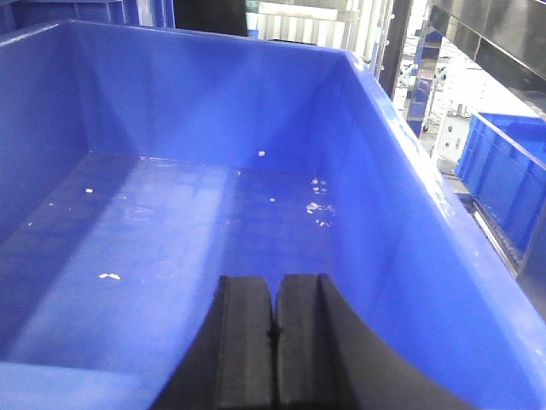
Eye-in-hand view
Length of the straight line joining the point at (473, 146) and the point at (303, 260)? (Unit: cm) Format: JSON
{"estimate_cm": 79.6}
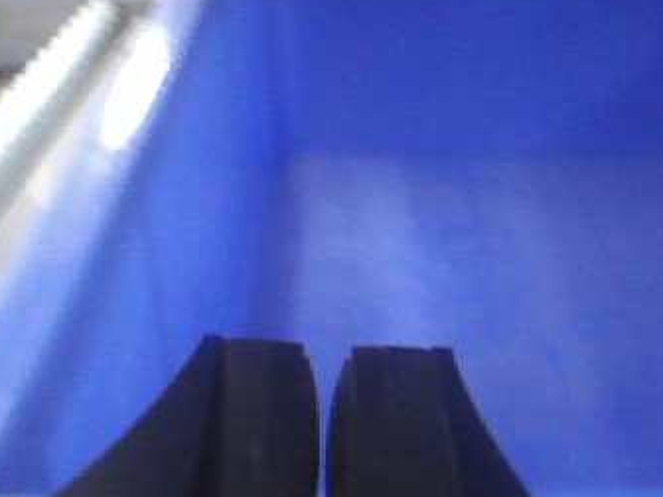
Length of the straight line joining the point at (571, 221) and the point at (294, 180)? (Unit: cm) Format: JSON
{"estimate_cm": 16.2}
